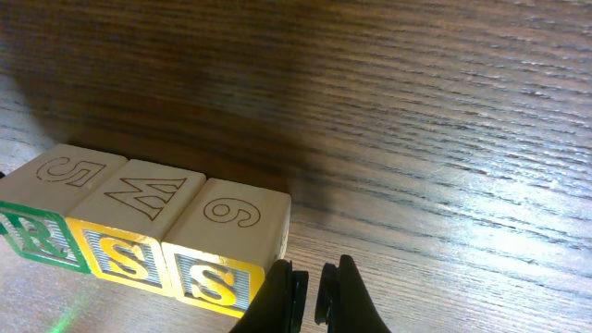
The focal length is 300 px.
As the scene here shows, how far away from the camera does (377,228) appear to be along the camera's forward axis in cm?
10.2

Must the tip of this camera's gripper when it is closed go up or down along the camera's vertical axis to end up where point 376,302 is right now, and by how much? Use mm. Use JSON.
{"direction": "down", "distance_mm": 22}

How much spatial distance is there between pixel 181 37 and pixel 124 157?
0.053 metres

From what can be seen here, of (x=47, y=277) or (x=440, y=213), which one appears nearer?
(x=440, y=213)

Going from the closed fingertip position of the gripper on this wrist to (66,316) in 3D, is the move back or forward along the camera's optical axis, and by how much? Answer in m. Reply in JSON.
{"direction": "forward", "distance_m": 0.125}

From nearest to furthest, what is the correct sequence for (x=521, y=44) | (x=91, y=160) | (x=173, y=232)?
(x=521, y=44)
(x=173, y=232)
(x=91, y=160)

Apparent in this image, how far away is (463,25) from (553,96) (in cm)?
2.8

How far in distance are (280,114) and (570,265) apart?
10.1 cm

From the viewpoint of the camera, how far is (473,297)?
0.110 m

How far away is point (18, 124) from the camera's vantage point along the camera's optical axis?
4.49 inches

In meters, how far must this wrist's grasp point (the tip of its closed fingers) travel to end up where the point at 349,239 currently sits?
0.026

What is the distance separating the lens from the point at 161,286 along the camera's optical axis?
0.096 metres

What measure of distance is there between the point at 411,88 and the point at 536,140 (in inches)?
1.36

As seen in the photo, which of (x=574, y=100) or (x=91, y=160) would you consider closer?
(x=574, y=100)

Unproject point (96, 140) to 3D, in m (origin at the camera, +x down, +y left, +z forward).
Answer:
(-0.009, 0.072, 0.109)

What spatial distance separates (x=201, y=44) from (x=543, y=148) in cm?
9.3

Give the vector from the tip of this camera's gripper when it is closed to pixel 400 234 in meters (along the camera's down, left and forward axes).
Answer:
(-0.011, -0.036, 0.007)

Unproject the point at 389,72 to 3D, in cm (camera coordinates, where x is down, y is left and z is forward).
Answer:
(-2.3, -2.4, 7.4)

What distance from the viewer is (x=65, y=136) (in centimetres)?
11.2

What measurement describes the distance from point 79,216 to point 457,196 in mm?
110

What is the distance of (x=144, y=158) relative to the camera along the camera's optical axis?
109 mm

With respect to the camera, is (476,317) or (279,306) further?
(476,317)

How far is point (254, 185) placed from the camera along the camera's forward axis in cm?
10.4

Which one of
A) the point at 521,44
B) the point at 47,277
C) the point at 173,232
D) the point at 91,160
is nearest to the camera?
the point at 521,44

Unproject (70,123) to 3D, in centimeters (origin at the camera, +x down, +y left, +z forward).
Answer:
(-1.5, 8.0, 10.8)

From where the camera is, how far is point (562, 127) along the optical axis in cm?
7.2

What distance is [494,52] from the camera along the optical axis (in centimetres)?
6.6
